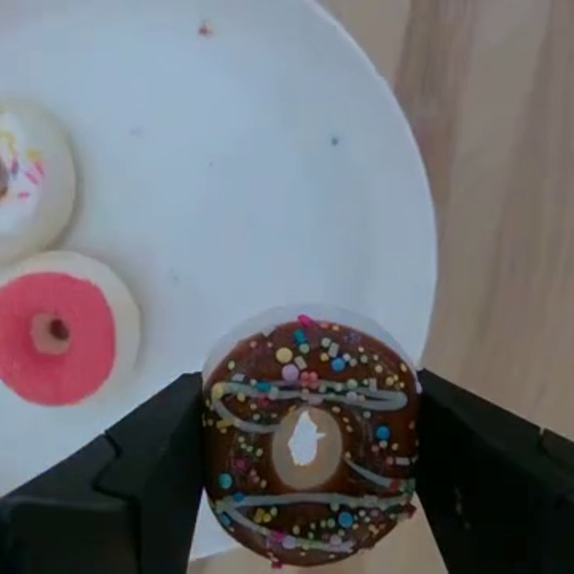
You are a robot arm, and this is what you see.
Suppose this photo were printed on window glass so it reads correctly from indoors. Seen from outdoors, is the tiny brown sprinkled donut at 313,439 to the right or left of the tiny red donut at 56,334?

left

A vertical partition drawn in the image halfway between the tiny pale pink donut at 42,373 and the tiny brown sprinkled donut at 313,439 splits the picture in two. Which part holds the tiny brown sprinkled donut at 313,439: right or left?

right

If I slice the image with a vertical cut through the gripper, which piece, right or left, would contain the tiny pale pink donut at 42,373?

left

